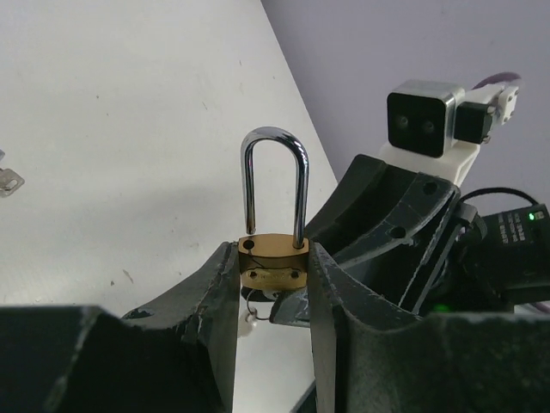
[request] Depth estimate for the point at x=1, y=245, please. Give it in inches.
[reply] 10.0 in
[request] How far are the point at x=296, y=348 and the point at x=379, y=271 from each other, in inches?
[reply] 12.0 in
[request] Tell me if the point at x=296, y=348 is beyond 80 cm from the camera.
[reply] no
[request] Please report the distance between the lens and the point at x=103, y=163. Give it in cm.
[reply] 33.6 cm
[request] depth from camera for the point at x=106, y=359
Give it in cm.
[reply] 4.1 cm
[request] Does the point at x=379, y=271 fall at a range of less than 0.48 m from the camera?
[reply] yes
